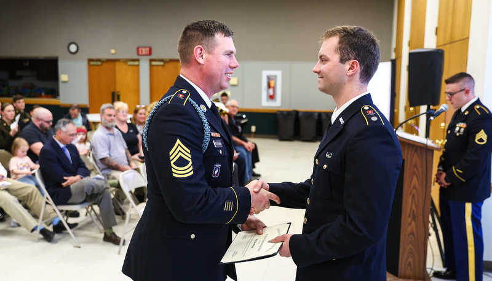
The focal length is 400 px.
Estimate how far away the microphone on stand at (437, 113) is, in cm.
311.3
